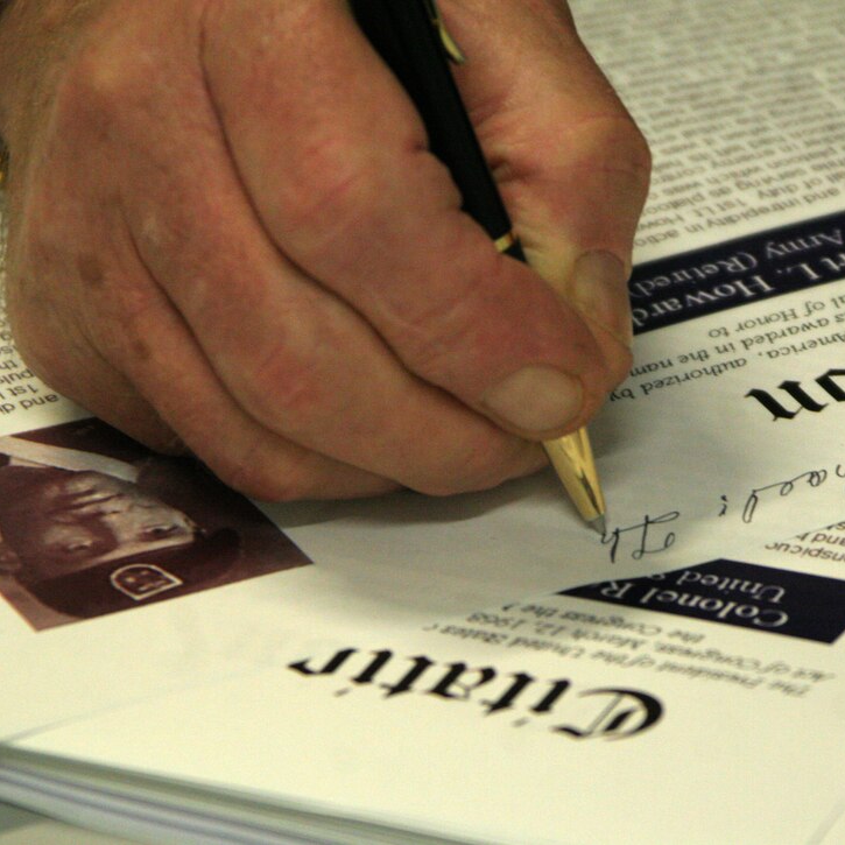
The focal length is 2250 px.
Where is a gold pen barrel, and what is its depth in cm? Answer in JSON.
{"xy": [578, 474], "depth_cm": 36.6}
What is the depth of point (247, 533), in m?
0.371
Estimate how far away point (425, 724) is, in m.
0.331
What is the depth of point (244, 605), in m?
0.355
